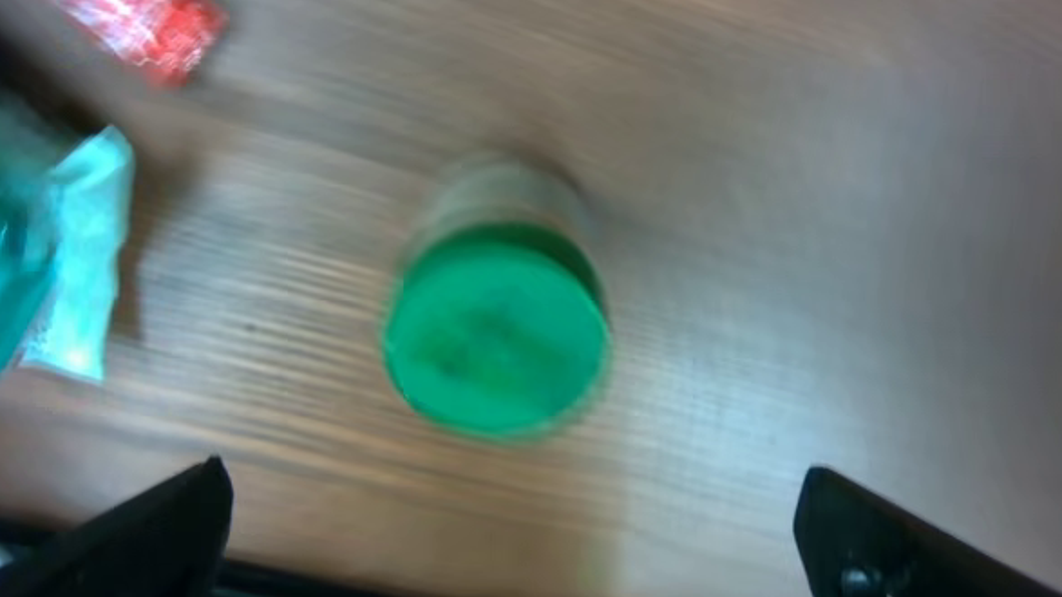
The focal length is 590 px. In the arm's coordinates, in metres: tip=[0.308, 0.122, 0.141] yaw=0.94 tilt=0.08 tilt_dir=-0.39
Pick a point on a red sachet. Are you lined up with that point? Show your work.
Red sachet: at (134, 0)
Where the gripper would land: (510, 294)
Error right in the picture ≈ -0.123 m
Error up in the picture ≈ 0.061 m
Picture right, in the arm's axes = (cos(yaw), sin(yaw)) = (cos(0.94), sin(0.94)) = (0.590, 0.808)
Picture up, in the arm's axes = (-sin(yaw), cos(yaw)) = (-0.808, 0.590)
Move = error right × picture right + error up × picture up = -0.123 × (0.590, 0.808) + 0.061 × (-0.808, 0.590) = (-0.122, -0.063) m
New position = tip + move = (0.308, 0.122) + (-0.122, -0.063) = (0.186, 0.059) m
Distance to move = √((-0.122)² + (-0.063)²) = 0.137 m
Lined up (within 0.02 m)? 0.137 ≥ 0.02, so no
